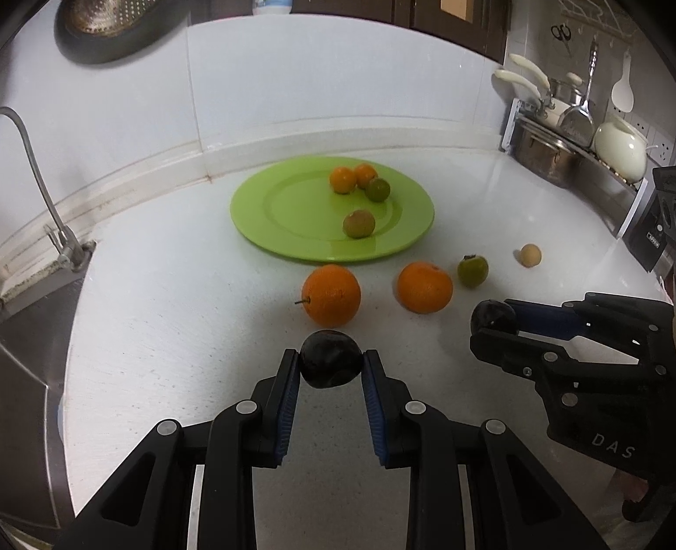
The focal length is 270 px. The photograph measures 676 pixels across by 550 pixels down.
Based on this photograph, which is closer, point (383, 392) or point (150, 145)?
point (383, 392)

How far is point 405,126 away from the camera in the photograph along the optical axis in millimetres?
448

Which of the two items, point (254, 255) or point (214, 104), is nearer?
point (254, 255)

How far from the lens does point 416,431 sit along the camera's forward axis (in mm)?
68

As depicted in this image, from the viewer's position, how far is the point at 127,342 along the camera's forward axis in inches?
6.33

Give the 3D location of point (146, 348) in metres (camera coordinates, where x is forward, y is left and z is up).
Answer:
(0.159, 0.144, -0.054)

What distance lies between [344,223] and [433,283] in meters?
0.101

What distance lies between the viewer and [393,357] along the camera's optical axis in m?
0.170

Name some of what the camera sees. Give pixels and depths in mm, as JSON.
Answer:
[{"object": "dark plum", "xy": [331, 358], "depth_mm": 107}, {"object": "shiny green plate", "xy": [264, 202], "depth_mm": 277}, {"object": "white speckled tabletop", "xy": [180, 298], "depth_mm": 195}, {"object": "green fruit", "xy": [472, 271], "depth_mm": 206}]

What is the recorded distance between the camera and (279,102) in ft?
1.105

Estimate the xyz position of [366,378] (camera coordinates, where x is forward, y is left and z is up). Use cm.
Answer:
(10.3, -1.2, -4.2)

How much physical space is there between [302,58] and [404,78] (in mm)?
192

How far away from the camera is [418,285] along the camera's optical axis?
0.581 feet

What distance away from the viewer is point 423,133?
0.467 m

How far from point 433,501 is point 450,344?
0.489 ft

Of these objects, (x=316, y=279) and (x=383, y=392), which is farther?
(x=316, y=279)

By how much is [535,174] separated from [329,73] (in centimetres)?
52.9

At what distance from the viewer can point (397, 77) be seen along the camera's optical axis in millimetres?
375
